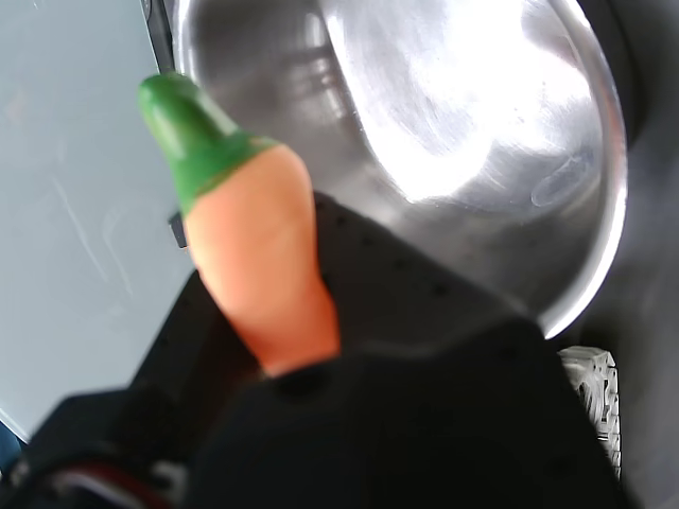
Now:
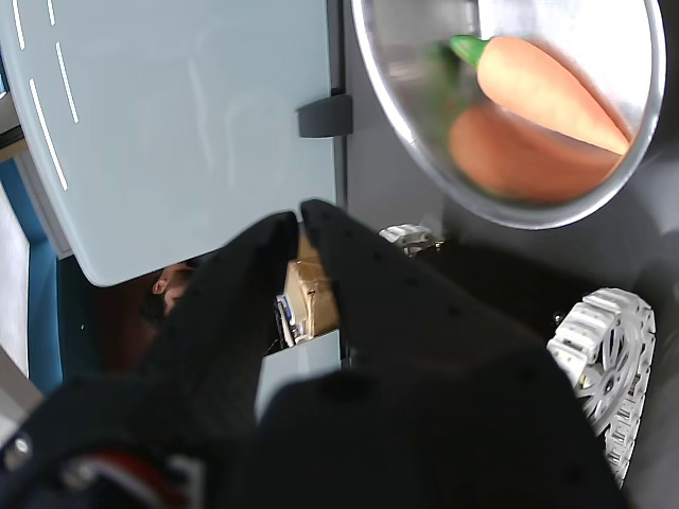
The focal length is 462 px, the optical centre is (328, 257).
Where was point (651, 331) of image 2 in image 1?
[612, 366]
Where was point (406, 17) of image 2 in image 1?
[250, 122]
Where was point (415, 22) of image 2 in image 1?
[261, 125]
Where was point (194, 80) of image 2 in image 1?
[55, 229]
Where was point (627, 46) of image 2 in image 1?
[527, 84]
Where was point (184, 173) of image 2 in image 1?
[80, 324]
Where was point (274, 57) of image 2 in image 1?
[126, 176]
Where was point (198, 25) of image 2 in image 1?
[40, 170]
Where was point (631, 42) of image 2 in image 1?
[532, 80]
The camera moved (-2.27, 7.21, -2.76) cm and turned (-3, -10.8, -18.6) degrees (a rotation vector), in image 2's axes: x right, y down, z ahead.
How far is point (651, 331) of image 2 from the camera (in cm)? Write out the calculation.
In image 1: (612, 366)
Lens distortion: too large to triangulate
Estimated depth ≈ 24.2 cm
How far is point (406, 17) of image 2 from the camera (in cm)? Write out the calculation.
In image 1: (250, 122)
Lens distortion: too large to triangulate
Estimated depth ≈ 27.3 cm
